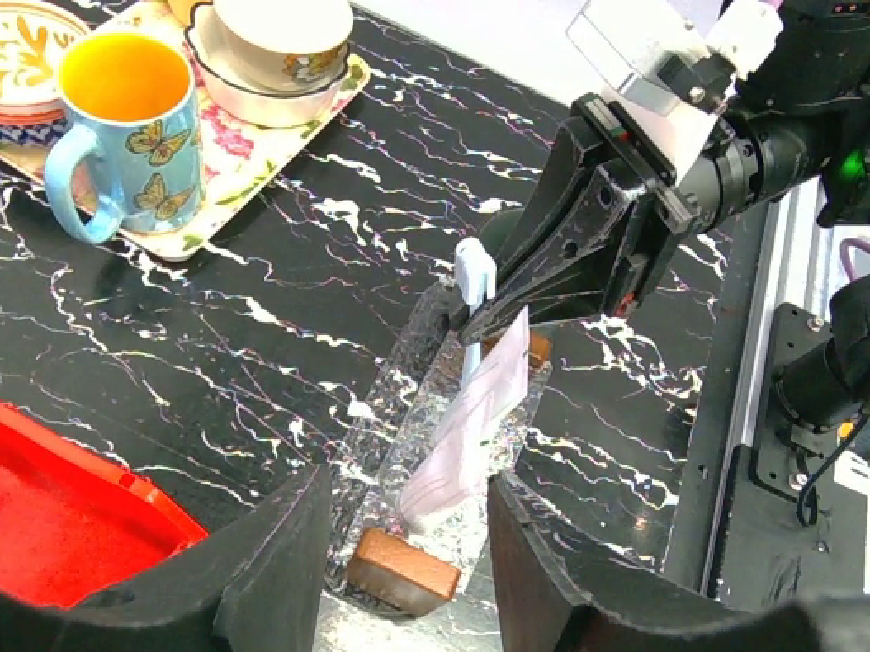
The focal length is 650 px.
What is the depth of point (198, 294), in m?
0.492
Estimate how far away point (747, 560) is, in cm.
49.2
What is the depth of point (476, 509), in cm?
39.1
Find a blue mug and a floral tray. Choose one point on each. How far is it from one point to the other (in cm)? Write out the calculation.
Blue mug: at (127, 86), depth ≈ 44.9 cm
Floral tray: at (245, 155), depth ≈ 55.3 cm
Gap across the image ≈ 5.7 cm
Depth gap = 55.3 − 44.9 = 10.4 cm
Straight-line distance = √(gap across the image² + depth gap²) = √(5.7² + 10.4²) = 11.9 cm
